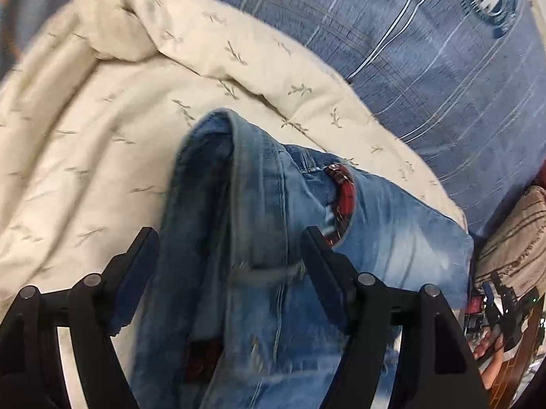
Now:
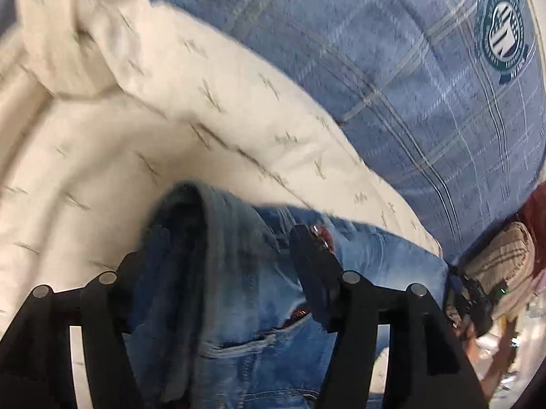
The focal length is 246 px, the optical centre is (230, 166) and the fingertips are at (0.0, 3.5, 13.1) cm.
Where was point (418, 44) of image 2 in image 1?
[406, 5]
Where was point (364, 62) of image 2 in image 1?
[361, 24]
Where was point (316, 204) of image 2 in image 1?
[335, 152]
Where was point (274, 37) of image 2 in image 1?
[281, 9]
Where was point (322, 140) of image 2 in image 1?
[335, 92]
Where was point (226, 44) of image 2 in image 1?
[242, 16]
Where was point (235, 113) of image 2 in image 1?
[256, 65]
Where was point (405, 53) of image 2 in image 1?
[396, 13]
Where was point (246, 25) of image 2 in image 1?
[257, 0]
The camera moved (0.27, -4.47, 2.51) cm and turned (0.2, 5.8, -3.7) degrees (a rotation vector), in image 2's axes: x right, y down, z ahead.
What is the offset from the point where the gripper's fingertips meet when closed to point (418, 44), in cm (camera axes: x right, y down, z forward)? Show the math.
Same point in image 1: (406, 5)
Lens distortion: too large to triangulate
Depth by eye ≈ 16.7 cm
Right of the camera ≈ 18.5 cm
Down from the camera ≈ -12.1 cm
From the fingertips = (right, down, depth) - fingertips = (18.5, -12.1, 16.7) - (0.0, 3.5, 13.1) = (18.5, -15.6, 3.6) cm
Between the fingers? no
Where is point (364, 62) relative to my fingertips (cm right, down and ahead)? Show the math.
Same point in image 1: (361, 24)
Lens distortion: too large to triangulate
Depth by eye ≈ 20.0 cm
Right of the camera ≈ 13.1 cm
Down from the camera ≈ -10.2 cm
From the fingertips = (right, down, depth) - fingertips = (13.1, -10.2, 20.0) - (0.0, 3.5, 13.1) = (13.1, -13.7, 6.9) cm
Between the fingers? no
